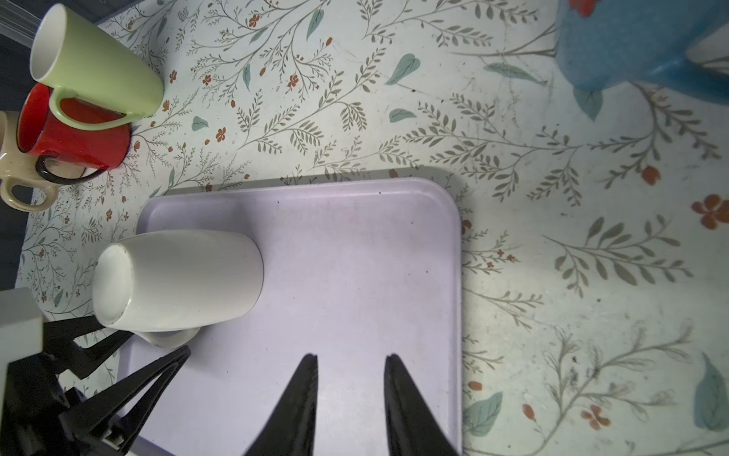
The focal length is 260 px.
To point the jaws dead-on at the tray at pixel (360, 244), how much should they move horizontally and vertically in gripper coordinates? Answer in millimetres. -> 10 right and 24 down
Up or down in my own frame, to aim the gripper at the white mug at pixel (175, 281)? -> down
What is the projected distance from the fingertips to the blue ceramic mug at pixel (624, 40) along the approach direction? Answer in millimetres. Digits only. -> 81
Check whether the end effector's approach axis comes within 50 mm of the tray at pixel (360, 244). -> yes
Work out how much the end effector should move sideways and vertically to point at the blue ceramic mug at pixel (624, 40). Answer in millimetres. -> 131 right and 105 up
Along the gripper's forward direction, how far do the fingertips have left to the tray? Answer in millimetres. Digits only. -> 121
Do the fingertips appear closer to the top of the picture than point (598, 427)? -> yes
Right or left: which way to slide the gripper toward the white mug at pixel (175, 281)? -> left
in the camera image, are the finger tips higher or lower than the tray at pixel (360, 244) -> lower
